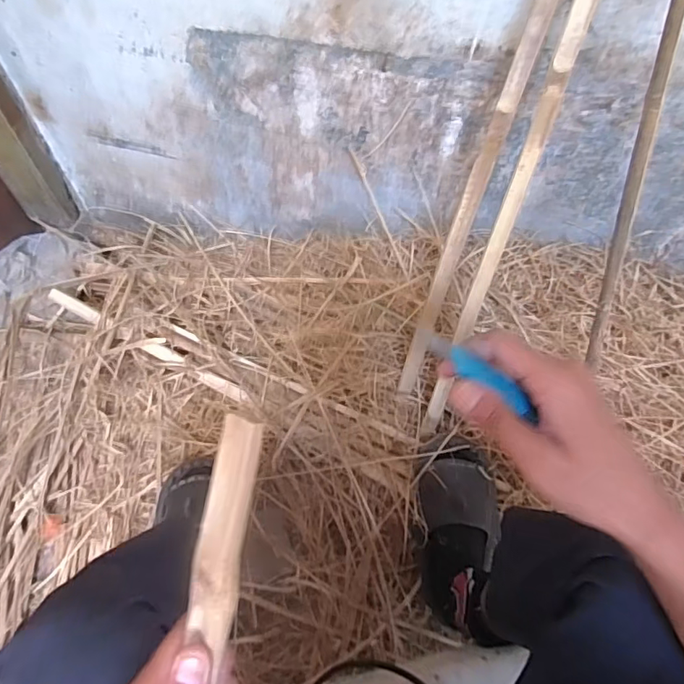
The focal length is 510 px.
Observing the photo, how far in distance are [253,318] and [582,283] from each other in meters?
0.612

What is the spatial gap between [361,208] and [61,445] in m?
0.710

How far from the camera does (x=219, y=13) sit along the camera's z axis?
2.257 feet

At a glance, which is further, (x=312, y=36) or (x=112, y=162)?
(x=112, y=162)

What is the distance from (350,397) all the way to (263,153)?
475 mm

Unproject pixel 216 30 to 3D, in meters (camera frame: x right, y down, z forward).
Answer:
(-0.189, -0.471, 0.714)

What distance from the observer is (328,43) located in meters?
0.694

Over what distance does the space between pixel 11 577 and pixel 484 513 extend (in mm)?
764

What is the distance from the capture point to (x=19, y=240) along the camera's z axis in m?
1.113

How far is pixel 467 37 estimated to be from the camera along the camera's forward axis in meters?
0.641

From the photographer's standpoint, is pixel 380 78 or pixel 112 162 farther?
pixel 112 162

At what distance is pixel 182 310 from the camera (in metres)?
0.994

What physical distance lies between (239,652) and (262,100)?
2.884 ft

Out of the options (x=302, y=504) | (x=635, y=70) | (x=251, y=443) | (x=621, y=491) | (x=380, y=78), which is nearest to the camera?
(x=251, y=443)

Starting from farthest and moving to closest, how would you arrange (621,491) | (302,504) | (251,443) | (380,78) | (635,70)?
(302,504) > (380,78) > (635,70) > (621,491) > (251,443)

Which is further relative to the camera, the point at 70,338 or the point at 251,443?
the point at 70,338

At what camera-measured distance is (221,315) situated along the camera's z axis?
40.75 inches

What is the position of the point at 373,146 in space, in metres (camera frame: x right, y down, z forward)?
(0.052, -0.337, 0.832)

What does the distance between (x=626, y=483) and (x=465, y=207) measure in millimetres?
478

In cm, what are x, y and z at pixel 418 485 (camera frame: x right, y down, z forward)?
(12.2, 22.3, 84.8)

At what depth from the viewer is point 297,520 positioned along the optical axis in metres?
0.880

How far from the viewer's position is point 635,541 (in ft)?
1.023

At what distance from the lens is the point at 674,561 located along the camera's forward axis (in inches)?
12.29
